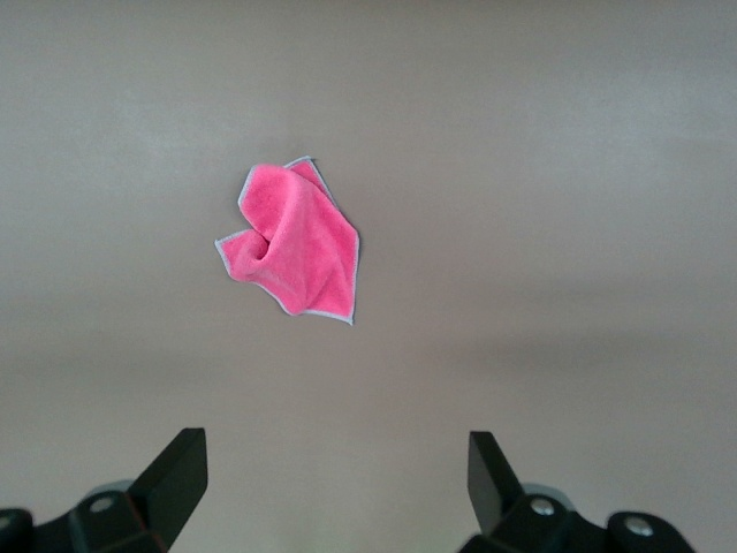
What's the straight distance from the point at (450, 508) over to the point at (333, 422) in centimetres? approx. 21.9 centimetres
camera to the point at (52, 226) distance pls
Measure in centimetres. approx. 57.2 centimetres
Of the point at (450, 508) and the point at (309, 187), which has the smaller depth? the point at (309, 187)
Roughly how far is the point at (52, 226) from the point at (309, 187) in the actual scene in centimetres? approx. 34.3 centimetres
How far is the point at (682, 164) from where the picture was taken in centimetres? approx. 55.6 centimetres
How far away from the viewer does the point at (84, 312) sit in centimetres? approx. 59.4 centimetres
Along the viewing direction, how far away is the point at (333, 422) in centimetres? approx. 62.3 centimetres
